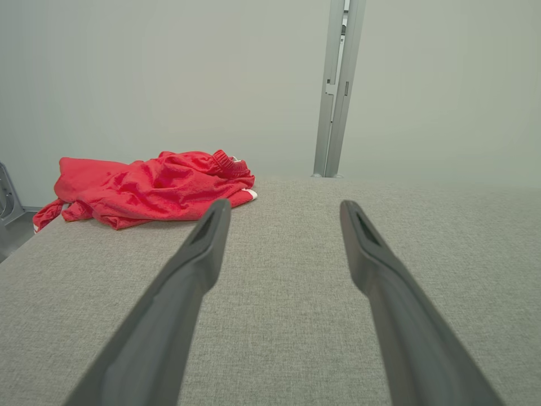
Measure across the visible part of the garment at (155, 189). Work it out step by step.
True size ≈ 31.7 cm
Endpoints: (57, 195), (253, 184)
Size in pixels = sqrt((253 - 57)^2 + (195 - 184)^2) = 196 px
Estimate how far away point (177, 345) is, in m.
0.063
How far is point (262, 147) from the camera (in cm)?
78.2
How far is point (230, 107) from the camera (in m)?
0.734
